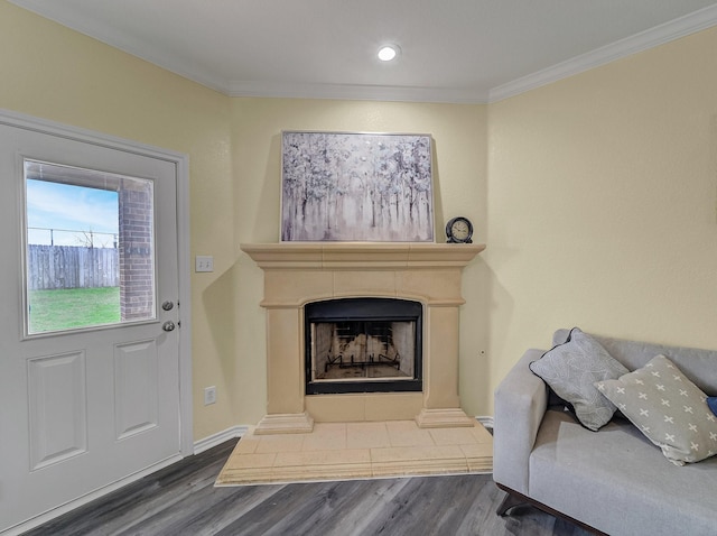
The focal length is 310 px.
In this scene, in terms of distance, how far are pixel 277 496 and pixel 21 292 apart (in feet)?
5.41

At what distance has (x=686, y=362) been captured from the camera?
1.65 meters

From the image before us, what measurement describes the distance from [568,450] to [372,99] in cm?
245

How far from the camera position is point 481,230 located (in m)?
2.46

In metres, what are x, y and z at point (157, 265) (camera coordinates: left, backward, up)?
(1.25, -1.95, 0.02)

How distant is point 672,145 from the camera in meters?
1.78

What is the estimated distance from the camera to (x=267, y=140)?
2.33 metres

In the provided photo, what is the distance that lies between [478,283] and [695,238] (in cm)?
121

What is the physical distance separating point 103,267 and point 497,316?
264cm

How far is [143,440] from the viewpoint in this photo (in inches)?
74.9

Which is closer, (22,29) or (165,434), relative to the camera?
(22,29)

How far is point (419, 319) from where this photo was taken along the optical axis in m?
2.45

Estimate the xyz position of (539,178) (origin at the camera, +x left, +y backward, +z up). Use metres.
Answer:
(-1.29, -2.23, 0.63)

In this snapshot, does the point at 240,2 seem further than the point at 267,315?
No

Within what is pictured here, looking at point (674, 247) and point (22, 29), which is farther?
point (674, 247)

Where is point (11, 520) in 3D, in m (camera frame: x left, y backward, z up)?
(1.64, -1.49, -1.20)

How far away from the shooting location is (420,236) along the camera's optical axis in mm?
2346

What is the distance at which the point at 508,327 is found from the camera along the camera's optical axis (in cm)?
240

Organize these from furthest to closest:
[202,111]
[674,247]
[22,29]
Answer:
[202,111] > [674,247] > [22,29]

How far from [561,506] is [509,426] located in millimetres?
351

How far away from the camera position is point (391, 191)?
7.70 feet

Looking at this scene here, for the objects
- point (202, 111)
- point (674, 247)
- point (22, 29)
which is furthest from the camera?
point (202, 111)

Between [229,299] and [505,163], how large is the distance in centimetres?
230
